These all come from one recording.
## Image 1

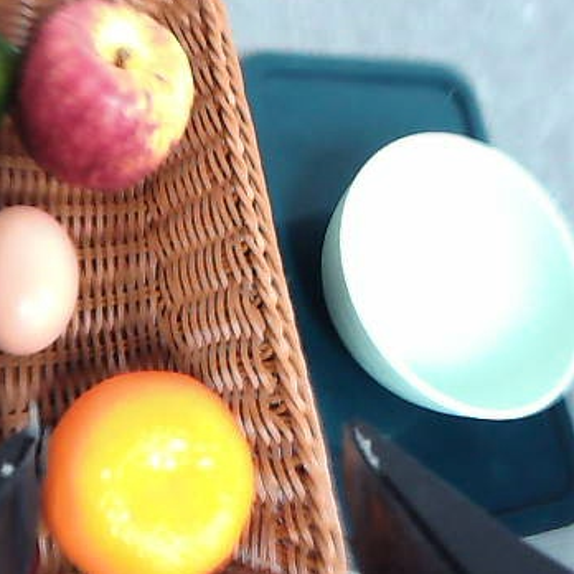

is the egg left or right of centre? left
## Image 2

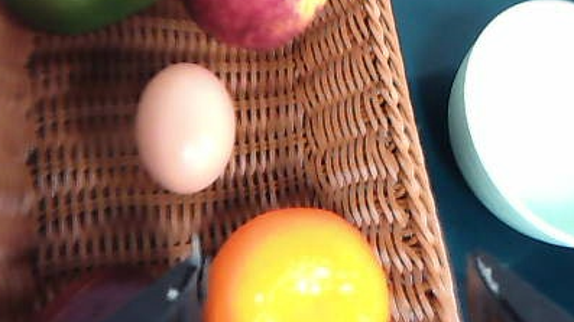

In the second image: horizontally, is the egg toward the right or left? left
